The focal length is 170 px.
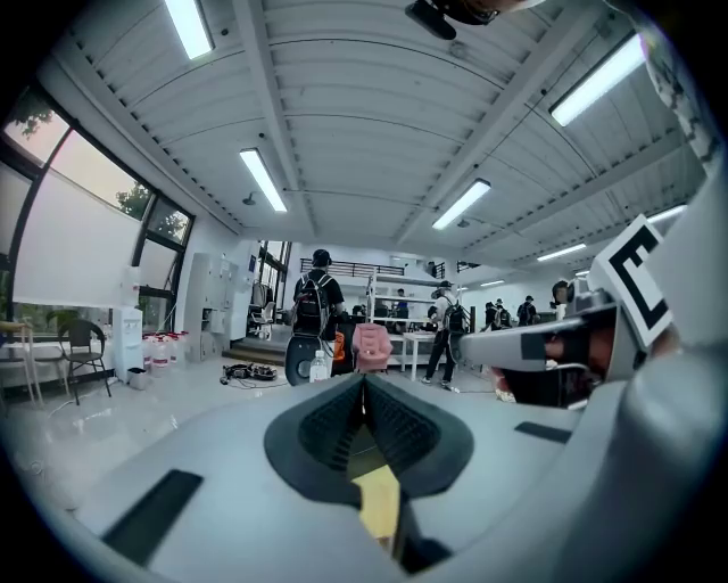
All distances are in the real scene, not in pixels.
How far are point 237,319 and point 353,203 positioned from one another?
10.972 ft

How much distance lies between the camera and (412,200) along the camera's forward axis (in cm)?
256.6

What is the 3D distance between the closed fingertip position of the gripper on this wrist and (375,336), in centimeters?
313.7

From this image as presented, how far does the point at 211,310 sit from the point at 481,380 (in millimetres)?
4885

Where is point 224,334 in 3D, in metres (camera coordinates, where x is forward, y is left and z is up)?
(2.761, 2.713, -0.847)

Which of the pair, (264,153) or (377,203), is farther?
(377,203)

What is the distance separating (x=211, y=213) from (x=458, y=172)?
167.00 inches

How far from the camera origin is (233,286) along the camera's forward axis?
3011 mm

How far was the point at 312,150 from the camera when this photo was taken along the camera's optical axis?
5.476ft

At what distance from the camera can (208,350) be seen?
2.299m

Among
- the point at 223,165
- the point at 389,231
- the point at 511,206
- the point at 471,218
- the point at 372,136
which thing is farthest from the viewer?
the point at 389,231

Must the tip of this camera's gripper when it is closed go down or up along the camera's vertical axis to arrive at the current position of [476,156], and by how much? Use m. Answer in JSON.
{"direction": "up", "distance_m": 1.513}

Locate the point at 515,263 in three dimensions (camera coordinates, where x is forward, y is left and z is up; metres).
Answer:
(4.353, -4.814, 0.865)

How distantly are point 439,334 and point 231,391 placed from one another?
3.023 m

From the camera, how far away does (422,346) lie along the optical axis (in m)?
3.738

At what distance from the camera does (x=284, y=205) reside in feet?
7.379

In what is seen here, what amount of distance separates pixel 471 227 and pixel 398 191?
1864mm

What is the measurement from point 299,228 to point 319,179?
1.792m

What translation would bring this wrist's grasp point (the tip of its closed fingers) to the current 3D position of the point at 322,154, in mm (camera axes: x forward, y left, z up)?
(1618, 507, 1711)

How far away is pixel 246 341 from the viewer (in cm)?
327.5

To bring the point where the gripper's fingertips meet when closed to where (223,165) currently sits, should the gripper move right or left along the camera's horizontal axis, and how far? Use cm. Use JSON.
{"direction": "left", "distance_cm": 197.4}

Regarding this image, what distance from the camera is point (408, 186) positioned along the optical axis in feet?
7.310

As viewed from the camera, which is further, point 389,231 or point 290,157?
point 389,231

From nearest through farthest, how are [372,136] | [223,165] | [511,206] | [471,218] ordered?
[372,136]
[223,165]
[511,206]
[471,218]

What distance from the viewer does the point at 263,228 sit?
3669 mm

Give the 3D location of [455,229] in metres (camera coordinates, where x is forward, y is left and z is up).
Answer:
(3.311, -1.969, 1.320)
